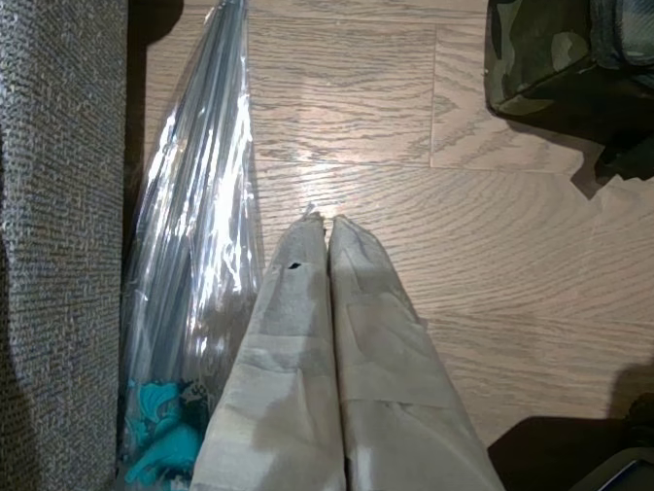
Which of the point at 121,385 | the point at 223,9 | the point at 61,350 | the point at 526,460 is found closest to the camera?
the point at 61,350

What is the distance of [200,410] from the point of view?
0.483 meters

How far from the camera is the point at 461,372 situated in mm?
591

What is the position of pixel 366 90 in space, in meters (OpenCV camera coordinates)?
(0.034, -0.140, 0.587)

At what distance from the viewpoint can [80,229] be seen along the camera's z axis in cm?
34.9

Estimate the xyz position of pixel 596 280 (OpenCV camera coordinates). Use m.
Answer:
(0.243, 0.033, 0.600)

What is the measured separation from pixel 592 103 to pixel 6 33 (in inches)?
16.03

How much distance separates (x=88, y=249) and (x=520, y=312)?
396 mm

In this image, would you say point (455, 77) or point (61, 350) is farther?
point (455, 77)

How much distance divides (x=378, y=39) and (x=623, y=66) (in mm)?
227

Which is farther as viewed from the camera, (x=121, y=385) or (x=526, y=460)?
(x=526, y=460)

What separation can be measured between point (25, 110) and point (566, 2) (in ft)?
1.194

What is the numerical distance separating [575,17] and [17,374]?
40.5cm

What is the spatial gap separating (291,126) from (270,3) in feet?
0.374

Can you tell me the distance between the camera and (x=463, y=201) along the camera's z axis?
592 millimetres

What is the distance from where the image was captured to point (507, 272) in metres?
0.594

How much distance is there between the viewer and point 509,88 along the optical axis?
21.17 inches

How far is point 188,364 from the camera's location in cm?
49.2

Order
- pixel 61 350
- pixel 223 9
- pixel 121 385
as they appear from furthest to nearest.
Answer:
1. pixel 223 9
2. pixel 121 385
3. pixel 61 350

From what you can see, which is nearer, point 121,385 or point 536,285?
point 121,385

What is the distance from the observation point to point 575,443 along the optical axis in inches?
23.73

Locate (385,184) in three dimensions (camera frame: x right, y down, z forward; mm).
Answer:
(51, -55, 587)

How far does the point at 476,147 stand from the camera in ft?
1.946
